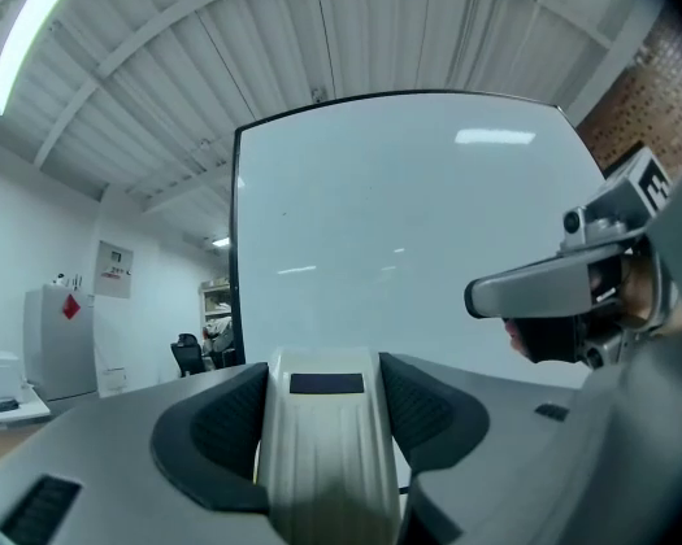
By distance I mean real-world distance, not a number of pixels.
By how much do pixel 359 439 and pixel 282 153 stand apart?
1.430 ft

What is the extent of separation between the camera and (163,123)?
2.981ft

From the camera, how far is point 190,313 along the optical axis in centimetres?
244.3

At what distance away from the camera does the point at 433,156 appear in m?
0.29

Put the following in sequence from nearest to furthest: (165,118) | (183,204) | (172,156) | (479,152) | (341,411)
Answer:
1. (341,411)
2. (479,152)
3. (165,118)
4. (172,156)
5. (183,204)

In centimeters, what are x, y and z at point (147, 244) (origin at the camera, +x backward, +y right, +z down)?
(-175.3, -237.5, -33.8)

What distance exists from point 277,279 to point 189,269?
3.10 metres

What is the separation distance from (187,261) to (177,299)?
0.61 m

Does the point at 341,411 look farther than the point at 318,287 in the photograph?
No

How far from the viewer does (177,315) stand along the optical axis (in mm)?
2195

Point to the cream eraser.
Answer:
(324, 456)

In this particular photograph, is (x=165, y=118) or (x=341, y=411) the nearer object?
(x=341, y=411)

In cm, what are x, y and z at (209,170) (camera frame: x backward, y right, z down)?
(-155.3, -127.9, -101.7)

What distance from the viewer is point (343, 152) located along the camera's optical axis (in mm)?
326

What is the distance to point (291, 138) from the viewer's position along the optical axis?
0.35m

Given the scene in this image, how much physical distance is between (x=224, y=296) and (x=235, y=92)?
2.89m

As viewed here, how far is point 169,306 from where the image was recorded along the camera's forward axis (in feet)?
6.79

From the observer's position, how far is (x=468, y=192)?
0.28 meters
